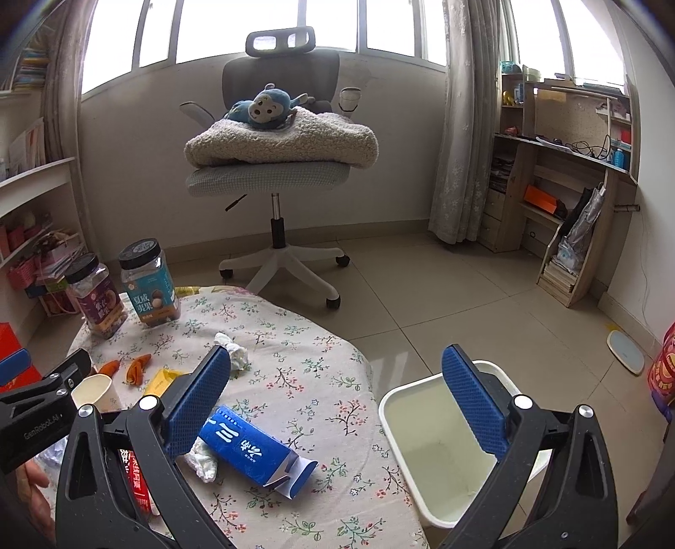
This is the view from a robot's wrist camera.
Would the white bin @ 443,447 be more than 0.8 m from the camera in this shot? Nope.
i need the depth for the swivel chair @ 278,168 62.2 cm from the camera.
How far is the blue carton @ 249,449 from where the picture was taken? Approximately 22.2 cm.
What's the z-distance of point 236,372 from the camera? Maybe 36.4 cm.
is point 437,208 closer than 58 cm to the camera Nope.
